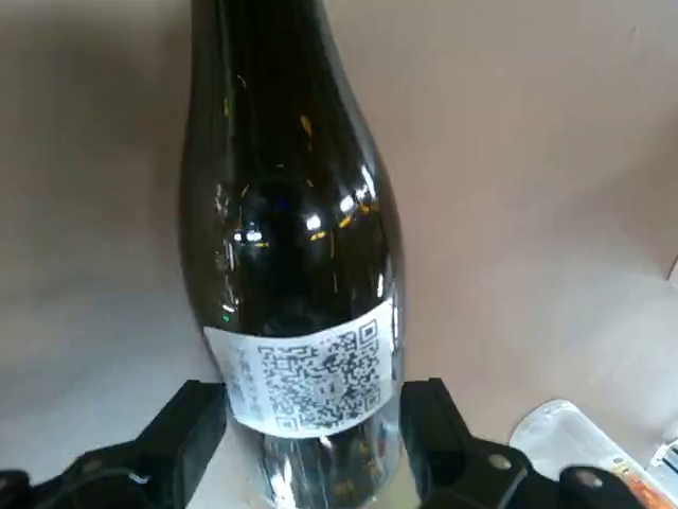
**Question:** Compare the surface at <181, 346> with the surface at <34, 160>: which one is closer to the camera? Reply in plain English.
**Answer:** Looks like the surface at <34, 160>.

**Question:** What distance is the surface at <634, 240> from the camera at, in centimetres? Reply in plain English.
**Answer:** Maybe 34.4 cm.

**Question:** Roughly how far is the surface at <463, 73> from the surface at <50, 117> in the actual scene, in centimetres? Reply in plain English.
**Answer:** Straight line: 17.6 cm.

